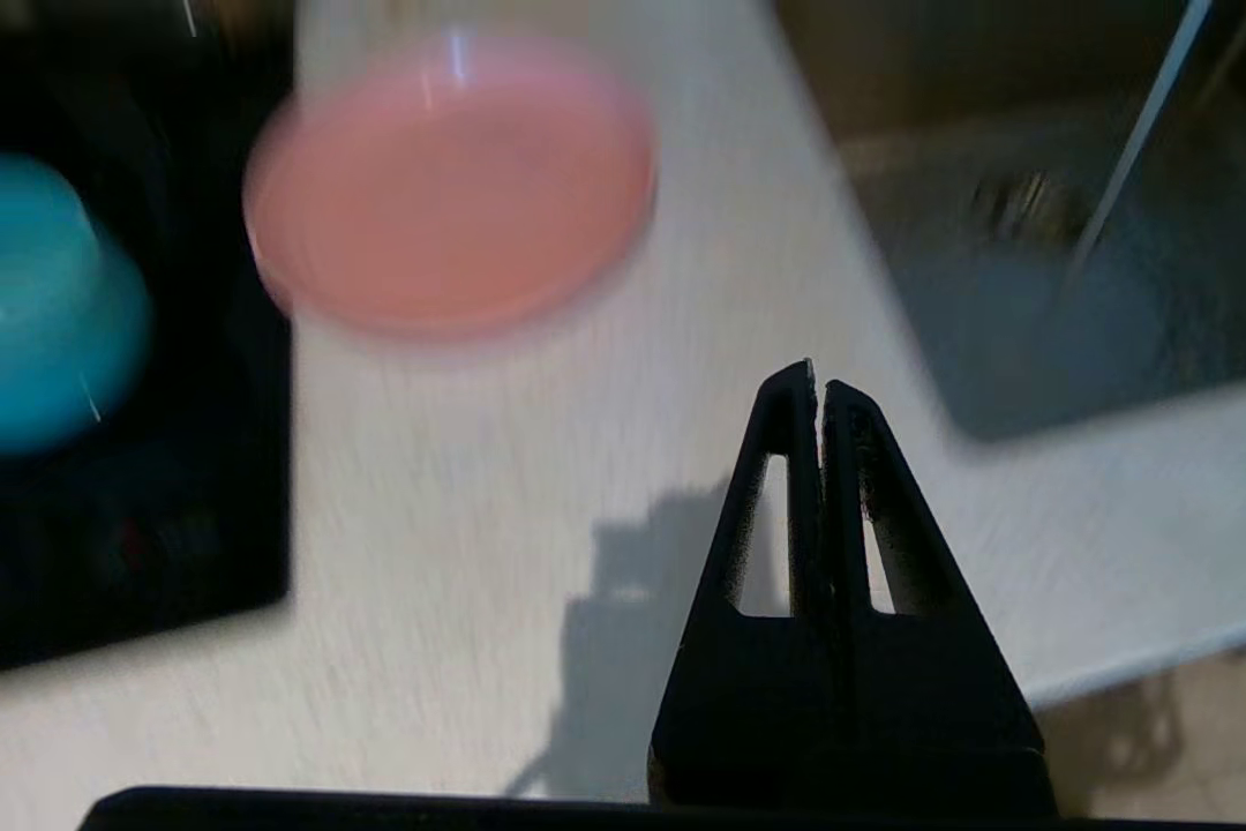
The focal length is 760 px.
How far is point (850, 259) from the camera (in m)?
0.378
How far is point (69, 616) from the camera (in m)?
0.289
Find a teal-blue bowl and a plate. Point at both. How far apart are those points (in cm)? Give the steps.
Teal-blue bowl: at (61, 307), depth ≈ 29.4 cm
Plate: at (450, 185), depth ≈ 39.7 cm
Difference across the image ≈ 13.9 cm
Depth difference = 39.7 - 29.4 = 10.3 cm
Straight-line distance = √(difference across the image² + depth difference²) = √(13.9² + 10.3²) = 17.3 cm
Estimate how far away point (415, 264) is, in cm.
37.0
